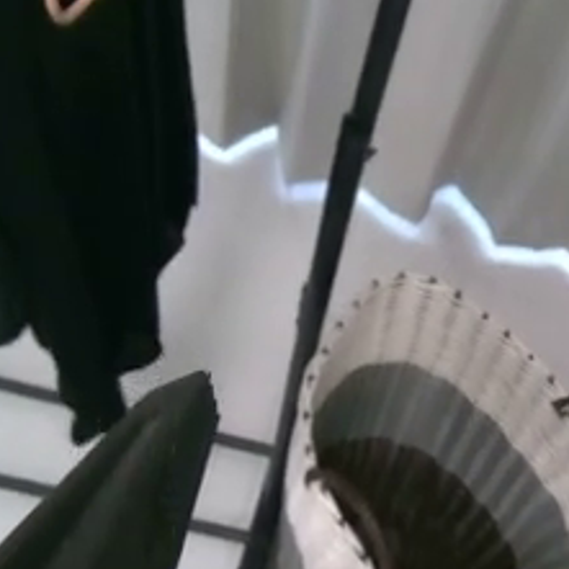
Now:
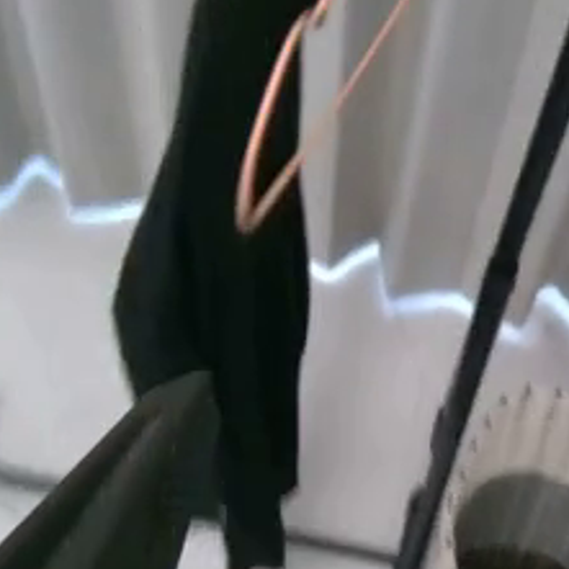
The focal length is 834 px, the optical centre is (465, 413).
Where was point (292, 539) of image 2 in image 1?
hidden
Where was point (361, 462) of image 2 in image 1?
[243, 353]
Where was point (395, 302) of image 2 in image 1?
[290, 188]
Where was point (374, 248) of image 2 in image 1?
[272, 132]
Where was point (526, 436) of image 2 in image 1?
[400, 324]
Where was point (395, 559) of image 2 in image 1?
[271, 450]
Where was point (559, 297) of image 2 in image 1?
[459, 197]
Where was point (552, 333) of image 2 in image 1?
[450, 233]
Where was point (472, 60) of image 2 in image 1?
out of view
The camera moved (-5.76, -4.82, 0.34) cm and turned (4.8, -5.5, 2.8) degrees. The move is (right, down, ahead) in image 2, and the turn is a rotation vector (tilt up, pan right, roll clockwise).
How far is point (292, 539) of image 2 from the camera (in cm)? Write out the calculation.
In image 1: hidden, so can't triangulate
Estimated depth ≈ 123.0 cm
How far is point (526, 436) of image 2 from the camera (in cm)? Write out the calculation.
In image 1: (400, 324)
Lens distortion: small
Corrected for the turn = (400, 324) rotated by (-4.8, 5.5, -2.8) degrees = (478, 396)
Shift in x = 478 - 526 = -48 px
Pixels from centre = 478 - 465 = 13 px
Depth = (focal length · move right - pixels from centre · move ahead) / shift = (834 · (-5.76) - 13 · 0.34) / (-48) = (-4803.84 - 4.42) / (-48) = -4808.26 / (-48) = 100.2 cm
